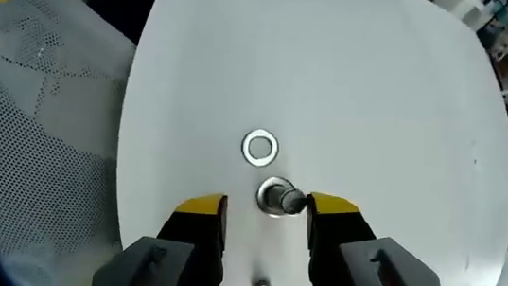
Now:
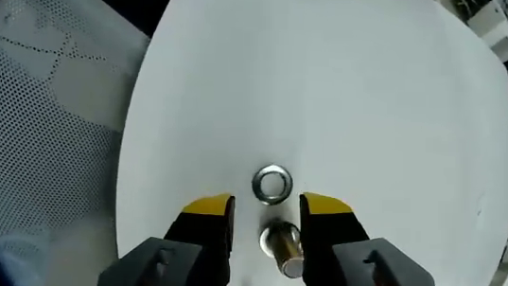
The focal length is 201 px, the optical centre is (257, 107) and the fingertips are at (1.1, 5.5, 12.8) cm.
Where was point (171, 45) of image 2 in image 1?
[154, 58]
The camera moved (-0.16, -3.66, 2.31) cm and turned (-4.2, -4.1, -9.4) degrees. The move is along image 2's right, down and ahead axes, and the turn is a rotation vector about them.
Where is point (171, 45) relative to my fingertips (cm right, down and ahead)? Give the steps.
Same point in image 1: (154, 58)
Lens distortion: too large to triangulate
Depth by eye ≈ 20.1 cm
Right of the camera ≈ -9.6 cm
Down from the camera ≈ -6.9 cm
Offset = (right, down, depth) - fingertips = (-9.6, -6.9, 20.1) - (1.1, 5.5, 12.8) = (-10.7, -12.4, 7.3) cm
Would closing now pinch that exact spot? no
